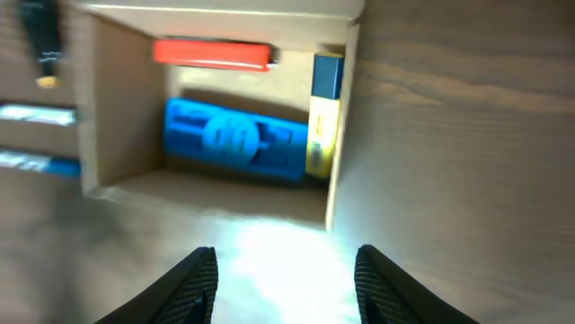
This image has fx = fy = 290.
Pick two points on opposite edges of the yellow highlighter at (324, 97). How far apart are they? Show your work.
Actual size ≈ 10.9 cm
Opposite edges: (317, 177), (329, 53)
Size in the image = √((329 − 317)² + (177 − 53)²) = 125 px
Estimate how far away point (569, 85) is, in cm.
23.8
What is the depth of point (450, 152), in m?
0.265
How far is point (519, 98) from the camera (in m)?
0.246
